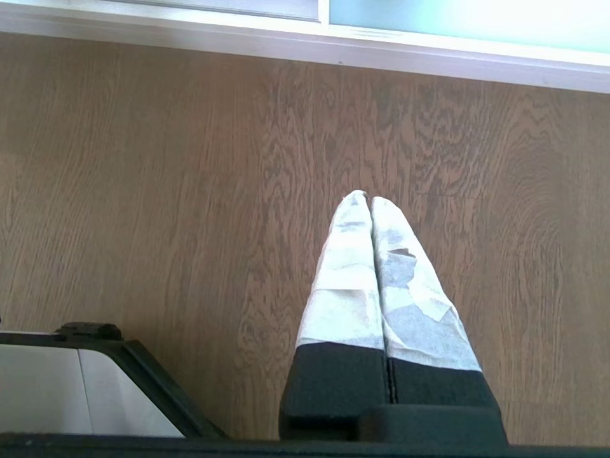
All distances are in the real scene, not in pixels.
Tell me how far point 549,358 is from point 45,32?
1054mm

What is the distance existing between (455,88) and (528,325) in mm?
438

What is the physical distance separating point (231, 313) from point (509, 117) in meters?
0.60

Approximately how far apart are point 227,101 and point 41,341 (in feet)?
1.57

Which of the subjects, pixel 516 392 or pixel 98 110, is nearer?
pixel 516 392

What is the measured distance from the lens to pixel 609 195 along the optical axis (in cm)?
68.7

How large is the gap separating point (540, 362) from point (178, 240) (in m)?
0.64

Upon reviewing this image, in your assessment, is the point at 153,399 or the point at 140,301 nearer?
the point at 153,399

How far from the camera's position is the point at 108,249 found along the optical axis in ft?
2.29

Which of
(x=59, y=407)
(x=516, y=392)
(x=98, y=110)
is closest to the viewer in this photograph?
(x=59, y=407)

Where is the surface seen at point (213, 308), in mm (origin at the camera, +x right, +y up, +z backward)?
(-148, -130, -677)

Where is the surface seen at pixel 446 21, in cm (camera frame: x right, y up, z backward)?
(21.8, 32.0, -61.0)

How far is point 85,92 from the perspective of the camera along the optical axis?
2.442 feet

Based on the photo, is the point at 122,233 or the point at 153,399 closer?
the point at 153,399

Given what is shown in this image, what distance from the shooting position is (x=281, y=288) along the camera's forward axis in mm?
679

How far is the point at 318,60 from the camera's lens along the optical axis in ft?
2.42

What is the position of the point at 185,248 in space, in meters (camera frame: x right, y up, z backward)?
(-0.199, -0.032, -0.694)

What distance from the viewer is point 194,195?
70.9 cm

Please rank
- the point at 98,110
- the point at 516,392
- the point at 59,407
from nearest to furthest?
the point at 59,407
the point at 516,392
the point at 98,110

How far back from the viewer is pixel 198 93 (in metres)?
0.74

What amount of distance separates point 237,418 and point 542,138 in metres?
0.71

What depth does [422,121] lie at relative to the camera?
719 millimetres

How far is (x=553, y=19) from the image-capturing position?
22.57 inches
